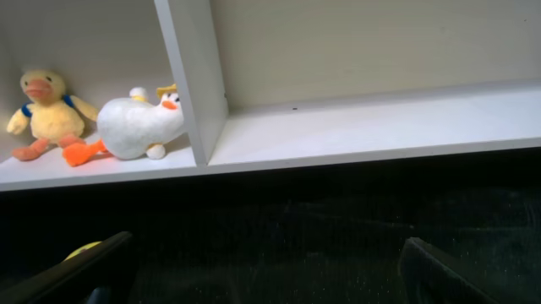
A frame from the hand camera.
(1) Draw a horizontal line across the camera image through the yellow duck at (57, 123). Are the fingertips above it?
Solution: No.
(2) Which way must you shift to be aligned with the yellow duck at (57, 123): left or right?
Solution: I'm going with left.
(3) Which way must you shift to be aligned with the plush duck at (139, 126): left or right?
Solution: I'm going with left.
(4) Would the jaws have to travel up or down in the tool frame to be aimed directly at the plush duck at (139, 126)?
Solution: You'd move down.
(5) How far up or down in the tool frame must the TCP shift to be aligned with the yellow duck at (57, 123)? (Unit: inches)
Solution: It's 3.0 inches down.
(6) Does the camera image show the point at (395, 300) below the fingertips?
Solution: Yes.
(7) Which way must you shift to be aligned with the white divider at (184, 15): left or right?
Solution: I'm going with left.
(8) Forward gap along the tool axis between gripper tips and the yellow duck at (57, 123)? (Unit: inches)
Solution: 11.6 inches.
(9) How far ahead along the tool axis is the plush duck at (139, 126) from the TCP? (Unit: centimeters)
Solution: 22.0 centimeters.
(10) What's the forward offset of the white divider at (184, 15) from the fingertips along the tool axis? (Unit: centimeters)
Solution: Something like 23.8 centimeters.
